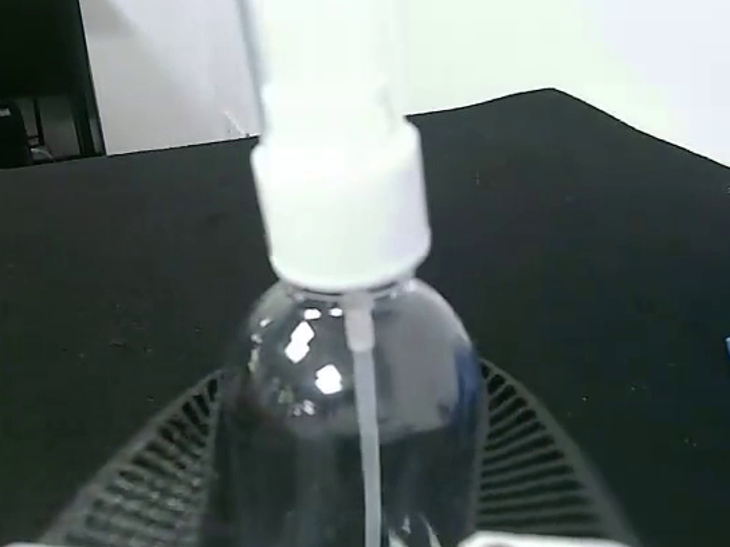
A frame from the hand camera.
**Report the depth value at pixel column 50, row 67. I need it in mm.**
1270 millimeters

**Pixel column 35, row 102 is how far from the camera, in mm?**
1294 millimeters

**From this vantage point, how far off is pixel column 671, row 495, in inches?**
7.5 inches

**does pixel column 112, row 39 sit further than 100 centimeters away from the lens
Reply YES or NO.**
YES

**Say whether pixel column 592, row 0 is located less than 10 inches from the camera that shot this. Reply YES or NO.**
NO

